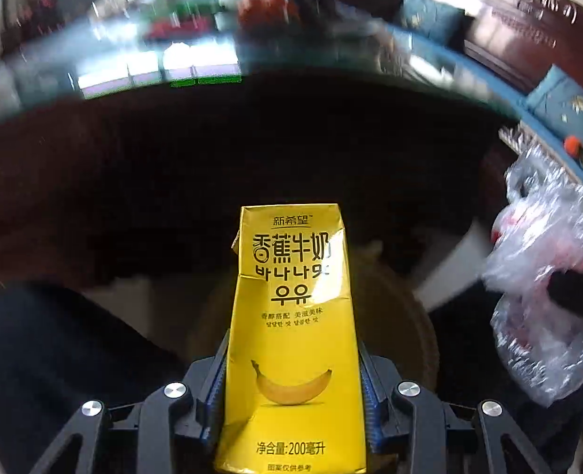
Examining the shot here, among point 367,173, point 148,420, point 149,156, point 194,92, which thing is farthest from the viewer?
point 367,173

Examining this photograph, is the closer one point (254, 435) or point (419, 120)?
point (254, 435)

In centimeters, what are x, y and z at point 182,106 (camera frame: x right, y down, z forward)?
(-9.3, -11.4, 22.1)

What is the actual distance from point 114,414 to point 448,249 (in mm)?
596

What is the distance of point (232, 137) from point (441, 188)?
314 millimetres

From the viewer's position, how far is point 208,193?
301 mm

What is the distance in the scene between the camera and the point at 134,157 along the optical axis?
9.61 inches

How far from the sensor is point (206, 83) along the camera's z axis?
21.0 centimetres

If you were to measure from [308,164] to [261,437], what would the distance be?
282 millimetres

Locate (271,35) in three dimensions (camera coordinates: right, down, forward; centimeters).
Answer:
(-2.1, -21.4, 25.2)

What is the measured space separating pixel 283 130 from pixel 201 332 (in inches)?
8.70

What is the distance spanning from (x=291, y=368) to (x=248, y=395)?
1.7cm

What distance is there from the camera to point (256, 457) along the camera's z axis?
0.067 metres

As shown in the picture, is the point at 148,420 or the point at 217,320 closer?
the point at 148,420

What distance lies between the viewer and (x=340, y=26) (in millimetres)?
289

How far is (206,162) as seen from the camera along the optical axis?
0.908 ft

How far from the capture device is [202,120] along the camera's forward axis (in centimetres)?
24.0

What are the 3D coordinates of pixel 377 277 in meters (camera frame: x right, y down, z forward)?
(0.115, 0.053, 0.370)

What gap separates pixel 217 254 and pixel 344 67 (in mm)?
252

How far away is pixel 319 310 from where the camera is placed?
10.4 cm

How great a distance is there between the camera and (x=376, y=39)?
0.947 feet

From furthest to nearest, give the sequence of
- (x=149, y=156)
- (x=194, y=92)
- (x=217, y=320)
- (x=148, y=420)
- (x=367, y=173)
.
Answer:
(x=367, y=173), (x=217, y=320), (x=149, y=156), (x=194, y=92), (x=148, y=420)

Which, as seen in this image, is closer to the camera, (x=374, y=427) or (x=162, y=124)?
(x=374, y=427)
